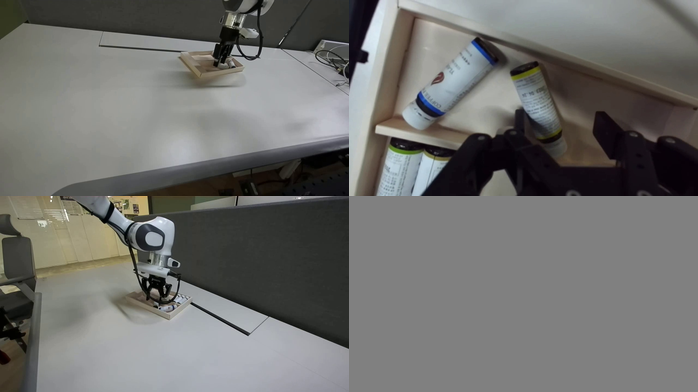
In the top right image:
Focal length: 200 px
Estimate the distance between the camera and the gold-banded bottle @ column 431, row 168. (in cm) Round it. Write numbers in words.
fifteen centimetres
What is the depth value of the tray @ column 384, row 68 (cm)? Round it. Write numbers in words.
thirteen centimetres
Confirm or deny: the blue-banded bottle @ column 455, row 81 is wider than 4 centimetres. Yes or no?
no
